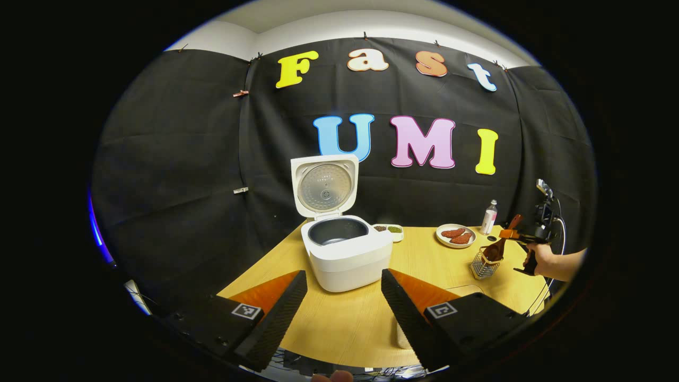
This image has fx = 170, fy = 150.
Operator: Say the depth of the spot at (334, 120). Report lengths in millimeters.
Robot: 828 mm.
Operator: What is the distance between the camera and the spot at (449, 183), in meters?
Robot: 0.737 m.
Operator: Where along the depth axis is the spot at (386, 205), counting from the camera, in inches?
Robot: 34.9 in.
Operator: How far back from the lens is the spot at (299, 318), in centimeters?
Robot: 31.8 cm.
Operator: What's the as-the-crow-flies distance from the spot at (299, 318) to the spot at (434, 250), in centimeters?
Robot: 56.2 cm.
